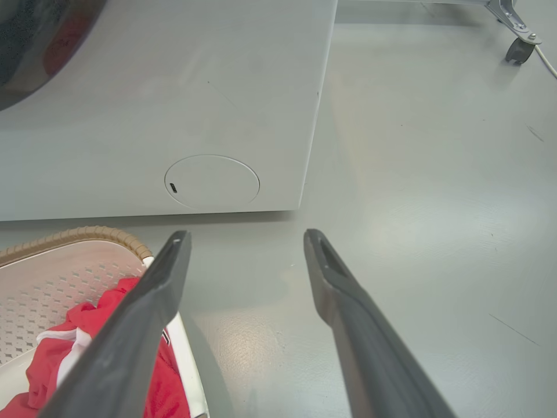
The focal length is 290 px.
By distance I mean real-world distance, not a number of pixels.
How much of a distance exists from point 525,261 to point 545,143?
29.1cm

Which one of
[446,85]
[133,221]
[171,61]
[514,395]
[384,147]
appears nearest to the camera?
[171,61]

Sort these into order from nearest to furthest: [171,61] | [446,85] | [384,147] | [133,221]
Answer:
[171,61] < [133,221] < [384,147] < [446,85]

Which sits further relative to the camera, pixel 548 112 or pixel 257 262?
pixel 548 112

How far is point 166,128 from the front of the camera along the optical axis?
286 millimetres

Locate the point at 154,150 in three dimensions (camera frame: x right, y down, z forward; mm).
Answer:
(-136, -65, 307)

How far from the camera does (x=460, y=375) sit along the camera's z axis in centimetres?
31.4

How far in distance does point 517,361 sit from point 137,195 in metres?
0.505

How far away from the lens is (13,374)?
269 millimetres

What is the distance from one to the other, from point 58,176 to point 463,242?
1.803 ft

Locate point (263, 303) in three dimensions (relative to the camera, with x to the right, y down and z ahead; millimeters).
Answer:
(-20, 123, 363)

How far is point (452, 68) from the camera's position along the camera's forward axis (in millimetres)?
718

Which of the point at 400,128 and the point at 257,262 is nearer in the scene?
the point at 257,262

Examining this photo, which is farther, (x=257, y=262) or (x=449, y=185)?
(x=449, y=185)

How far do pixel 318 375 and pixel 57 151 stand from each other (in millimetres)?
382

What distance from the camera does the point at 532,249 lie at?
41.9 cm

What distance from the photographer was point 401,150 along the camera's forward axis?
0.543 m

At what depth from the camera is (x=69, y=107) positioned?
25.3cm

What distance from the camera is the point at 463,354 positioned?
1.081ft

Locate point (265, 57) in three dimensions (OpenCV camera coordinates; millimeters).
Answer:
(-11, -125, 243)

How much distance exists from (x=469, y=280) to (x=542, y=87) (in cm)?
56.9

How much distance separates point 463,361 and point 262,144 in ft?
1.108

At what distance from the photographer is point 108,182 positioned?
1.111 feet
